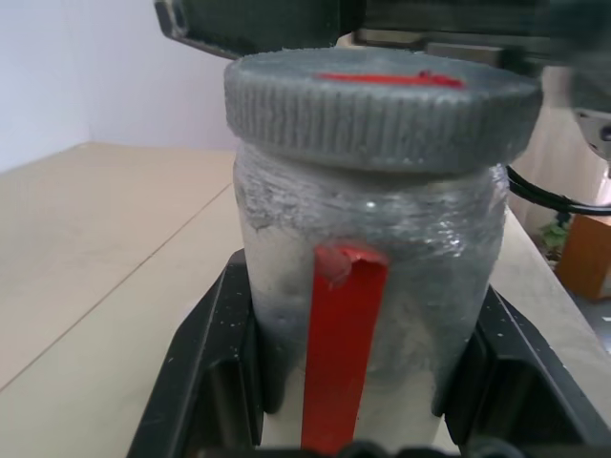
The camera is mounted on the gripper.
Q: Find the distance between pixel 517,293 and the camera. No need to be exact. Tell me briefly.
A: Pixel 517,293 has a depth from the camera of 0.29m.
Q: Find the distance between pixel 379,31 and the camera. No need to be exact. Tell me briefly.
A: Pixel 379,31 has a depth from the camera of 0.09m.
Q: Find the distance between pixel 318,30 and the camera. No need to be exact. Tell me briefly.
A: Pixel 318,30 has a depth from the camera of 0.09m.
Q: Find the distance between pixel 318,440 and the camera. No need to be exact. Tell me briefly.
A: Pixel 318,440 has a depth from the camera of 0.07m.
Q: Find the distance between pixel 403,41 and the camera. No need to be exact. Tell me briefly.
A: Pixel 403,41 has a depth from the camera of 0.09m.
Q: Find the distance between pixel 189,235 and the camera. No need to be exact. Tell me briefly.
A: Pixel 189,235 has a depth from the camera of 0.37m.
